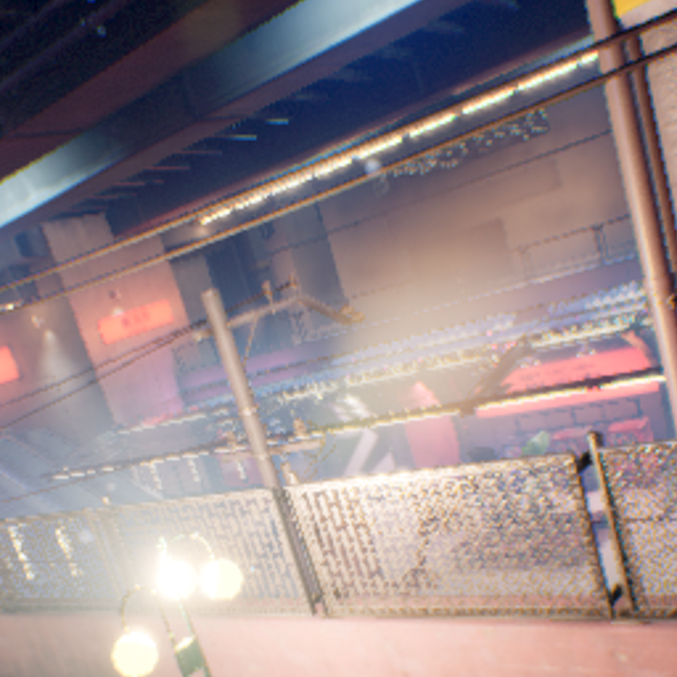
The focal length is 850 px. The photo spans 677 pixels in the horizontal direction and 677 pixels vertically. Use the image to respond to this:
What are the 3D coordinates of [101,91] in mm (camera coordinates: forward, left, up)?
(15578, 4201, 4152)

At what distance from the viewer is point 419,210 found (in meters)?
55.0

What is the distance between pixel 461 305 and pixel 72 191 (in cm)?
1418

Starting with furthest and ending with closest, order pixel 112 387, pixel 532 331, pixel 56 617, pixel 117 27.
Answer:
1. pixel 112 387
2. pixel 532 331
3. pixel 117 27
4. pixel 56 617

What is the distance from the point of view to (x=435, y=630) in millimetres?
6287

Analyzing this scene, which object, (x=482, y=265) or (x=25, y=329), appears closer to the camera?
(x=25, y=329)

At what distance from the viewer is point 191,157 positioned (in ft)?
115

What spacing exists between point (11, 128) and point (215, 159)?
62.5 ft

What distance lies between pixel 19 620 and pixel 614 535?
7.39 metres

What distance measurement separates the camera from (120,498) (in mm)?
36789

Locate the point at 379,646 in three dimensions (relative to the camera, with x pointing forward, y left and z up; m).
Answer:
(6.62, -0.33, -2.54)

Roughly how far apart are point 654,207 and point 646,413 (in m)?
23.3

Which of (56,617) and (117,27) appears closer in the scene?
(56,617)

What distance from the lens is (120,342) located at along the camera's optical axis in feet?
125

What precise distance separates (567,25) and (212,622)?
23676 millimetres

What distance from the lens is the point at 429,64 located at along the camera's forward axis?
96.6 feet

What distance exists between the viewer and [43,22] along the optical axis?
47.9 ft

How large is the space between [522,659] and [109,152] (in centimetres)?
1928

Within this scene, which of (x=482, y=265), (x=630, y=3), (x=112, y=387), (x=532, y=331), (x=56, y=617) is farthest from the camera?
(x=482, y=265)

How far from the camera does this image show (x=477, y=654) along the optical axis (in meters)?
6.12

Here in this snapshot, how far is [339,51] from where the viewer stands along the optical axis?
18964 millimetres

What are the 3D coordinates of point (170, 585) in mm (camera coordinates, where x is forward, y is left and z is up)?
(5777, 1210, -1787)
